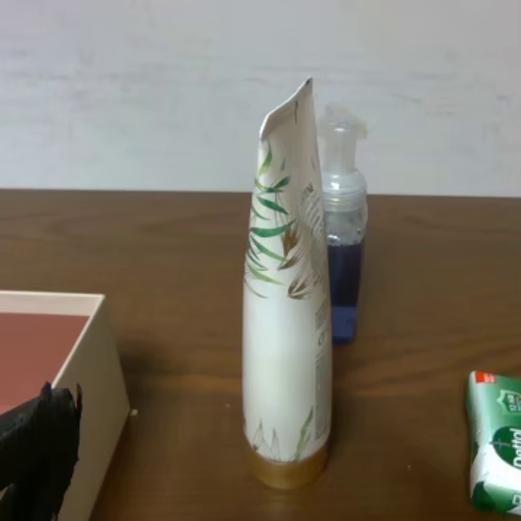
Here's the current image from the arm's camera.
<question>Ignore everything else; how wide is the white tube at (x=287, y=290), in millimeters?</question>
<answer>38 millimeters.</answer>
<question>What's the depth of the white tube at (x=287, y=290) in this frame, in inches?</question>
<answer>7.8 inches.</answer>
